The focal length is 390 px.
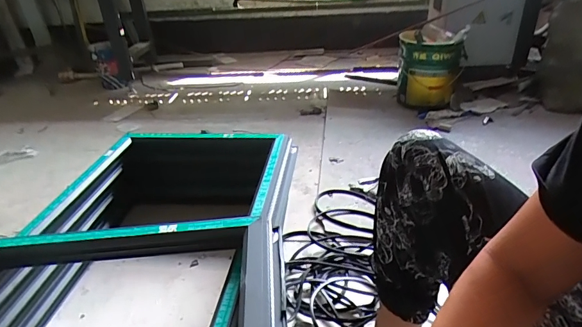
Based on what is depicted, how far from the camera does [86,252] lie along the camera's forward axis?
731 millimetres

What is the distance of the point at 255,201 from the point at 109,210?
62.3cm

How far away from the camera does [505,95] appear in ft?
6.507

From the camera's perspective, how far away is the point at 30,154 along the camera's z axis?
6.030 ft

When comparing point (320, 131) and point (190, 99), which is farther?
point (190, 99)

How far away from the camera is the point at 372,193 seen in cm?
130.1

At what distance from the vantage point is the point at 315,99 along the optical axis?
210.6cm

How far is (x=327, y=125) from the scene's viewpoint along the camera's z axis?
5.885ft

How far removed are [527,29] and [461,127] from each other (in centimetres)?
83.4

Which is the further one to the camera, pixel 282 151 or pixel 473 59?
pixel 473 59

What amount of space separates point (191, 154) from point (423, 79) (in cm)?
110.9

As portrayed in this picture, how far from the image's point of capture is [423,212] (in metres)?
0.543

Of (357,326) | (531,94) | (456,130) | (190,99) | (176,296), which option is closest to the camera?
(357,326)

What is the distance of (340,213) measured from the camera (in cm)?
124.9

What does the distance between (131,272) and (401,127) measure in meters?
1.227

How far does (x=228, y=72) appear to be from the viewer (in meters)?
2.603

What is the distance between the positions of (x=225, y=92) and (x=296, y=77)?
1.436ft

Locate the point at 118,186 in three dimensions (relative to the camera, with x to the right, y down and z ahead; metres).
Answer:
(-0.550, 0.074, 1.241)

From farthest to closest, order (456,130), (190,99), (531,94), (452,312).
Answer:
(190,99) > (531,94) > (456,130) > (452,312)

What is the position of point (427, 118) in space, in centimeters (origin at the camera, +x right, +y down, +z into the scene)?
(62.7, -20.4, 178.2)

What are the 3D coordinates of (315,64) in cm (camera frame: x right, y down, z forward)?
(16.3, -65.5, 257.5)

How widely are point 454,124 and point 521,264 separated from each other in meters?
1.479

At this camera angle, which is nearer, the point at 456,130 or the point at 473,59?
the point at 456,130
